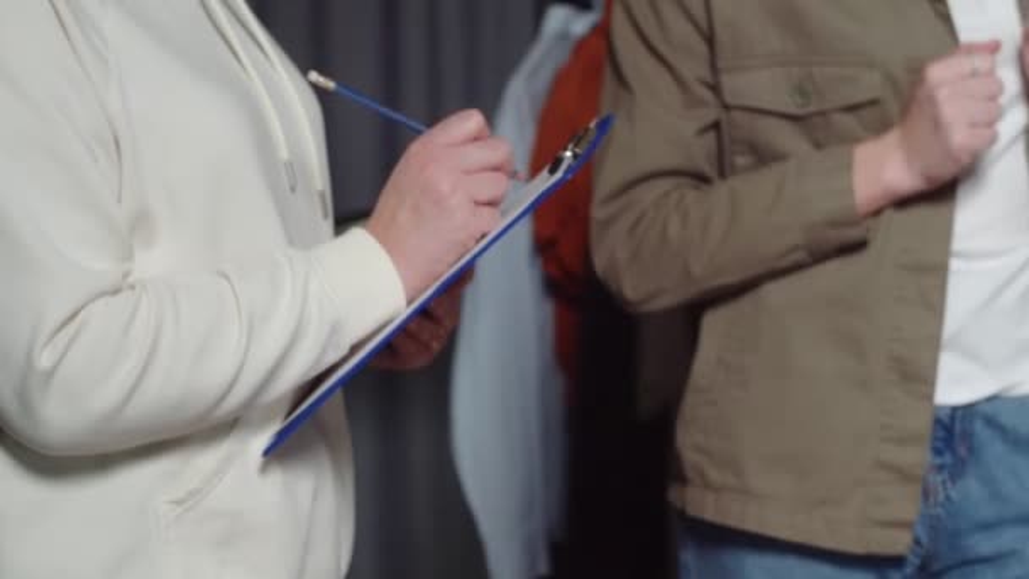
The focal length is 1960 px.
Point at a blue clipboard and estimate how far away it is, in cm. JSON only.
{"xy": [452, 275], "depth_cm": 122.2}
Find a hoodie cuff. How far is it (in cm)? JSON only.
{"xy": [361, 281], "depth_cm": 123.5}
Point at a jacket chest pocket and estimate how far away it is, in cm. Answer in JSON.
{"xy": [797, 110], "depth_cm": 148.6}
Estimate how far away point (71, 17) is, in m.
1.172
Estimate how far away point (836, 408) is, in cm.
145.8
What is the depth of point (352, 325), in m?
1.230
